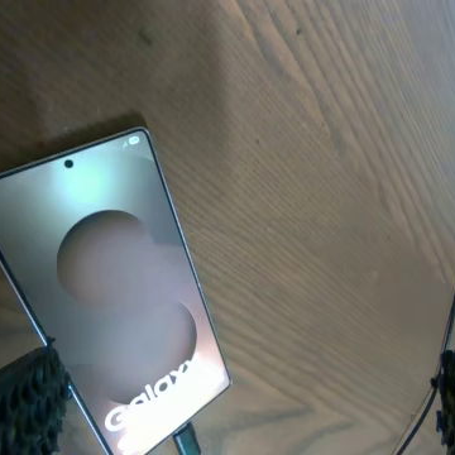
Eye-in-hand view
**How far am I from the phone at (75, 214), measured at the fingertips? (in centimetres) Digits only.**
11.5

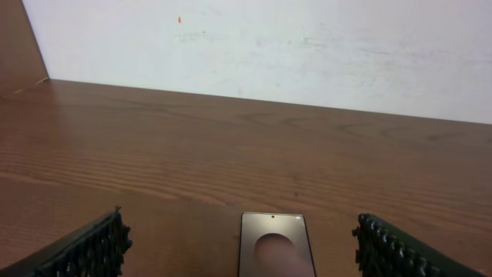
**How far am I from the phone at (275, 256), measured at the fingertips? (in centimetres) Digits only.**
19.4

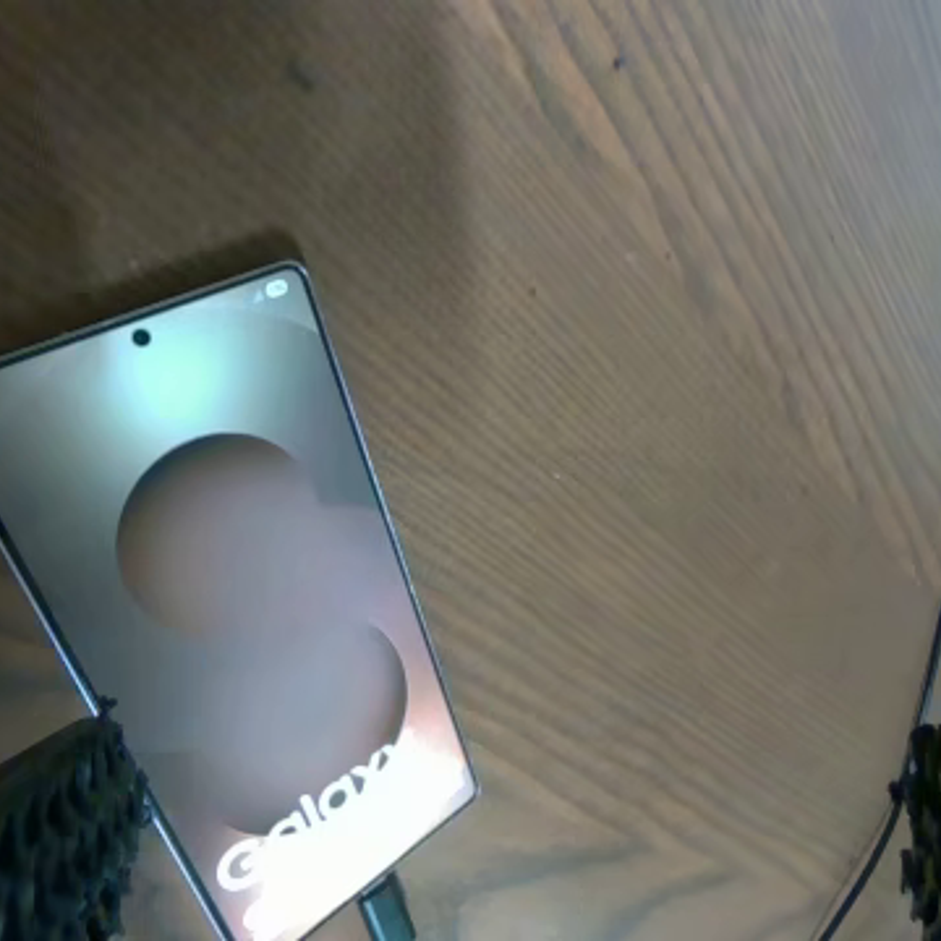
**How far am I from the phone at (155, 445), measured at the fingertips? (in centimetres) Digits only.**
11.5

